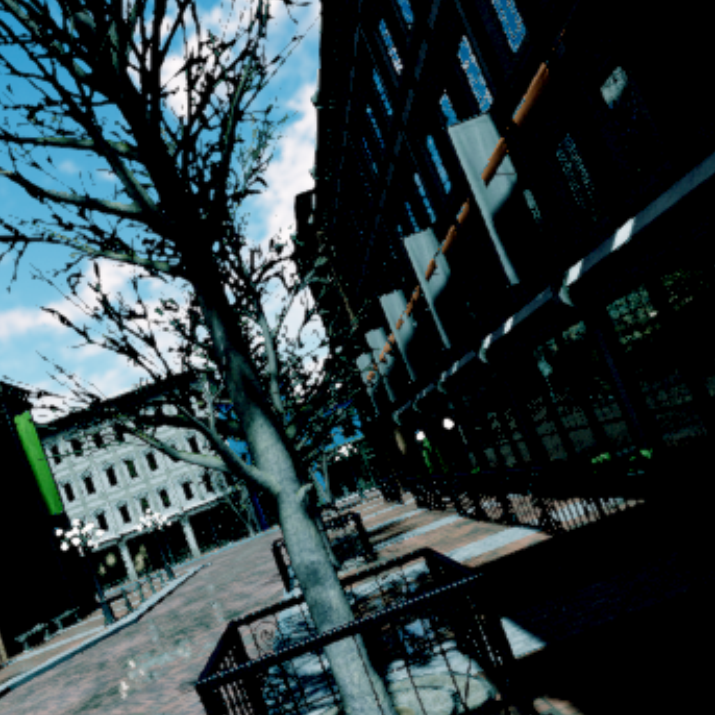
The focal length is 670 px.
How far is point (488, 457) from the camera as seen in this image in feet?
67.0

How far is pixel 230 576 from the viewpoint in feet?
77.8

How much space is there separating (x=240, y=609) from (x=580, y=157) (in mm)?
11327

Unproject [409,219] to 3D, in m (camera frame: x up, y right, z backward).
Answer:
(3.78, 1.38, -19.88)

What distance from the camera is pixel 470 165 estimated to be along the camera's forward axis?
464 inches

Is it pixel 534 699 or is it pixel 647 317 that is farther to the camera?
pixel 647 317

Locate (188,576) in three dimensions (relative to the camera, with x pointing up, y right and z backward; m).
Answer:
(-10.34, -7.97, -29.65)

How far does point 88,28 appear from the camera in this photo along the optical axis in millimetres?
5758

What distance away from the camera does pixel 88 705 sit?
10.2 metres

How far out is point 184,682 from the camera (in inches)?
371

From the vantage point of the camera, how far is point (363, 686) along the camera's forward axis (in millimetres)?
4909

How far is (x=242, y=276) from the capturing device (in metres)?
14.8

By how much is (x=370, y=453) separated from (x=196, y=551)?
48.7 ft

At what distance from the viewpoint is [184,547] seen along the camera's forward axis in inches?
1870

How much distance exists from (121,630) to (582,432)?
14567 millimetres

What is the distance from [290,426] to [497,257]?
10.1 m

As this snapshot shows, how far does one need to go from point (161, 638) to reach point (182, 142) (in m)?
12.4

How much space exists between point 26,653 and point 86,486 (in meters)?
27.7

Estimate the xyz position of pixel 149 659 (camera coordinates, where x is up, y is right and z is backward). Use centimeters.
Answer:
(-609, -420, -1243)
